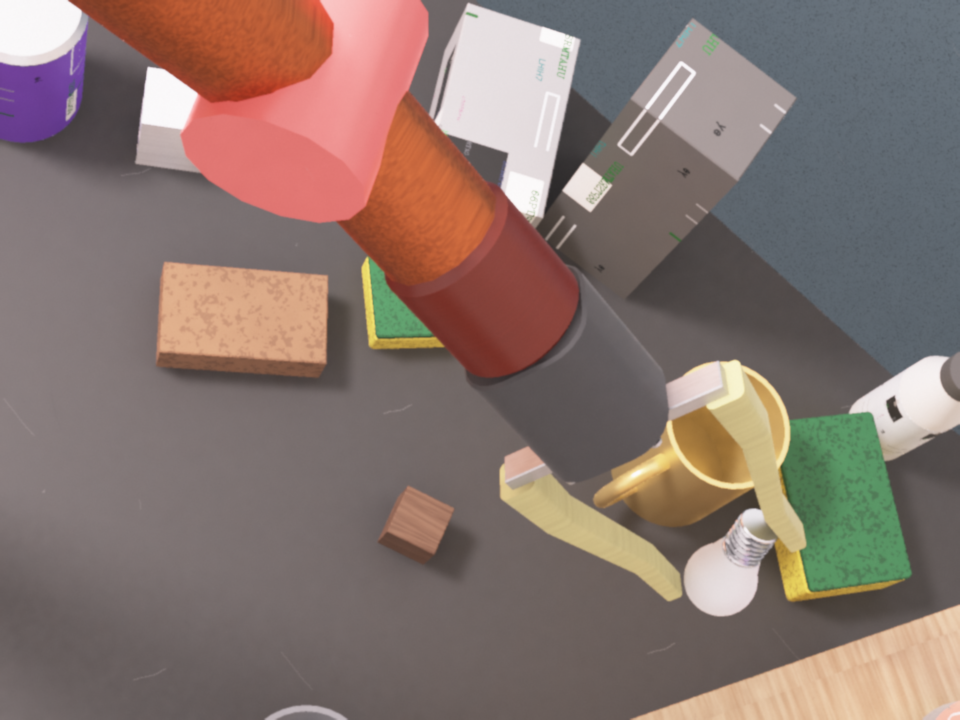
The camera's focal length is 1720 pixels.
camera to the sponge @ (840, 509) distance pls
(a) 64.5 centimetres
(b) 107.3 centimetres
(b) 107.3 centimetres
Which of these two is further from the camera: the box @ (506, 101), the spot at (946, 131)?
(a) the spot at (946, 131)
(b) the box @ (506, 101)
(a) the spot at (946, 131)
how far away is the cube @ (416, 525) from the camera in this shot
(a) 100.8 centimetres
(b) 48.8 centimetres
(a) 100.8 centimetres
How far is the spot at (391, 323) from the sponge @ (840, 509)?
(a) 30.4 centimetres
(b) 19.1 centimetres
(a) 30.4 centimetres
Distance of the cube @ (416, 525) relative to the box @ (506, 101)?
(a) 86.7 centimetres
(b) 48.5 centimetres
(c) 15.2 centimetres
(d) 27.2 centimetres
(d) 27.2 centimetres
